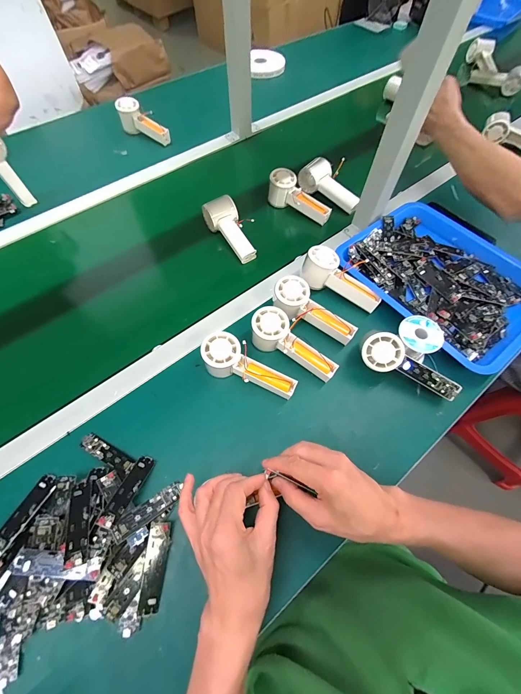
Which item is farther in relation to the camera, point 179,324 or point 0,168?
point 179,324

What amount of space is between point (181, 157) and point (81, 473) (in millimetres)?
770

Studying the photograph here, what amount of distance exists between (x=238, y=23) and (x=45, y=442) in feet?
2.918

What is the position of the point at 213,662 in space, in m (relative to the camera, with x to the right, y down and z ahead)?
(-0.041, 0.281, 0.256)

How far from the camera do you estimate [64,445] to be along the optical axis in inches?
16.42

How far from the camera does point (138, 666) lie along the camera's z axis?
310 mm

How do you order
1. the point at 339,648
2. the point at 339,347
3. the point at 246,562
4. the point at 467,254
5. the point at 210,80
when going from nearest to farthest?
the point at 246,562 → the point at 339,648 → the point at 339,347 → the point at 467,254 → the point at 210,80

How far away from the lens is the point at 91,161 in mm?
753

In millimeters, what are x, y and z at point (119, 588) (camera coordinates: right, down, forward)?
(-162, 277, 331)

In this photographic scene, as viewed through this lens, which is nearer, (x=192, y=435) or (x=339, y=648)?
(x=339, y=648)

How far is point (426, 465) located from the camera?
1193 millimetres

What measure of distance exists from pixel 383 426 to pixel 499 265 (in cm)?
40.2

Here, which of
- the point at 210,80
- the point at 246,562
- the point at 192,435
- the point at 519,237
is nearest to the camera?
the point at 246,562

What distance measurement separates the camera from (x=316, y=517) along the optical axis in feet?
1.015

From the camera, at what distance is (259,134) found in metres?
0.808

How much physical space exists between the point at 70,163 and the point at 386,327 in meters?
0.885

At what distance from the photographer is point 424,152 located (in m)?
0.802

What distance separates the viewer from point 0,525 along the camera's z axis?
363 mm

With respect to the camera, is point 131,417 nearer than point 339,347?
Yes

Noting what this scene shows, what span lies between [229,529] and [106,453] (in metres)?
0.235

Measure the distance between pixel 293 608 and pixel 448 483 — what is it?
107.1 cm

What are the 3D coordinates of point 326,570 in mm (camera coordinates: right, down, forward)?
(92, 311, 400)

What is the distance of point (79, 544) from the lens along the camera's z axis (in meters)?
0.325
